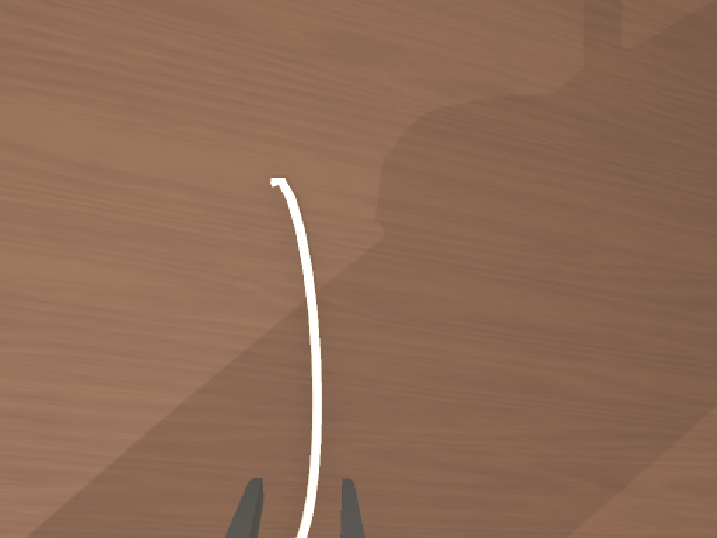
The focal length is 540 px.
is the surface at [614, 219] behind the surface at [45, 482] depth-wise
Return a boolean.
True

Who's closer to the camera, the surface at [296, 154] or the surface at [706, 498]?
The surface at [296, 154], I think.

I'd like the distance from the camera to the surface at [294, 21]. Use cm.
It's roughly 31.1 centimetres from the lens.

